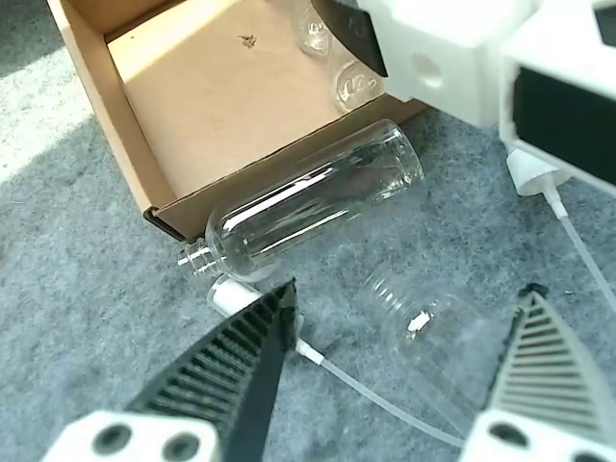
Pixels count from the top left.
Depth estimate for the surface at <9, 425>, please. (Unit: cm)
approximately 20 centimetres
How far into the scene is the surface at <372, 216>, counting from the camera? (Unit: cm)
approximately 21 centimetres
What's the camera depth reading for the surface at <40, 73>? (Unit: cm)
approximately 27 centimetres
